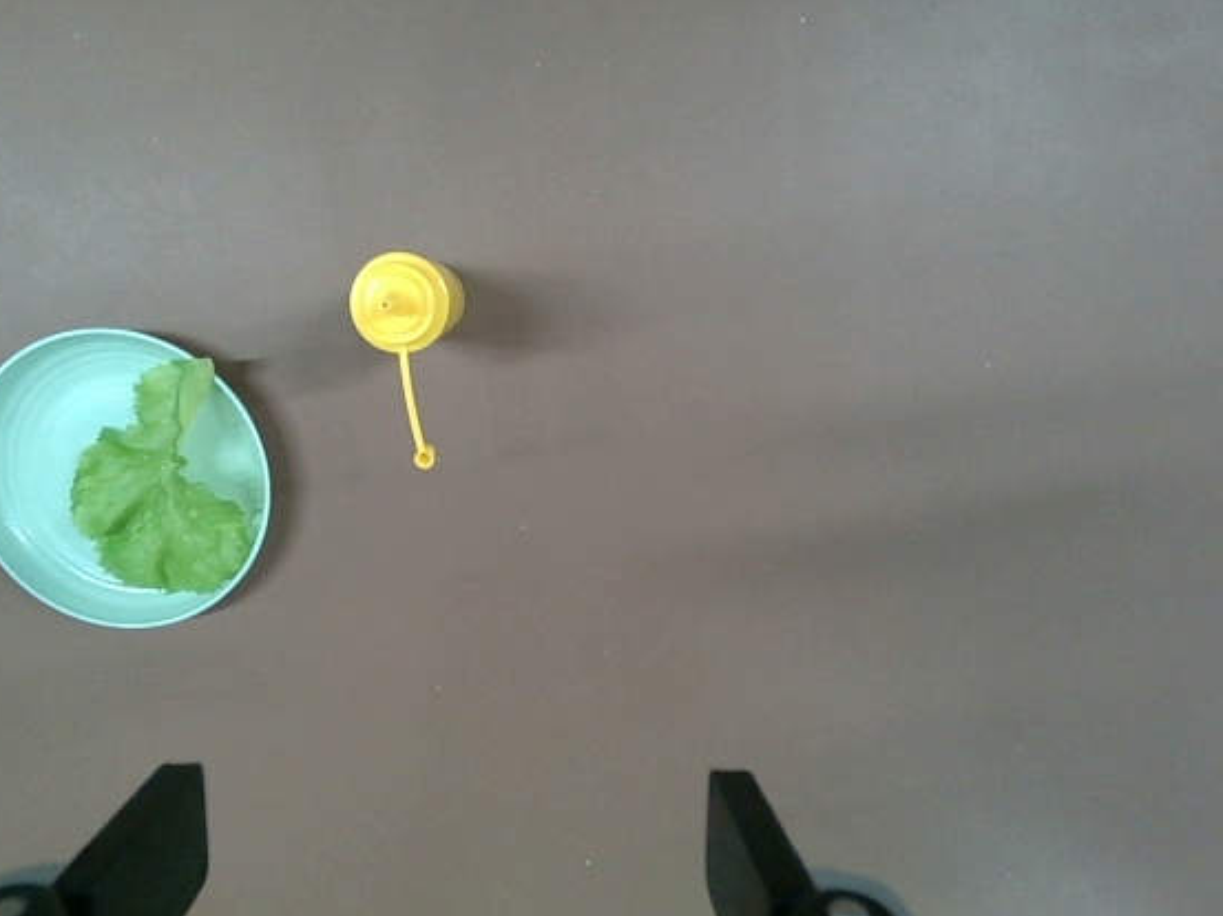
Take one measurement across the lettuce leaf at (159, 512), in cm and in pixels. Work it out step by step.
Physical span ≈ 12.4 cm
Edges: (134, 406), (178, 589)
Span in the image = √((178 − 134)² + (589 − 406)²) = 188 px
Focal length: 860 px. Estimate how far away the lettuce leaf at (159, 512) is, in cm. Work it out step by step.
Distance from the camera = focal length × physical span / span in the image = 860 × 12.4 / 188 = 56.7 cm
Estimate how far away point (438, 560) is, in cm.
58.5
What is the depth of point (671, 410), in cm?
56.2
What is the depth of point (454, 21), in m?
0.509
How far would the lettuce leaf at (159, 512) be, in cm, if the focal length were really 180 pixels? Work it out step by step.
Distance from the camera = focal length × physical span / span in the image = 180 × 12.4 / 188 = 11.9 cm
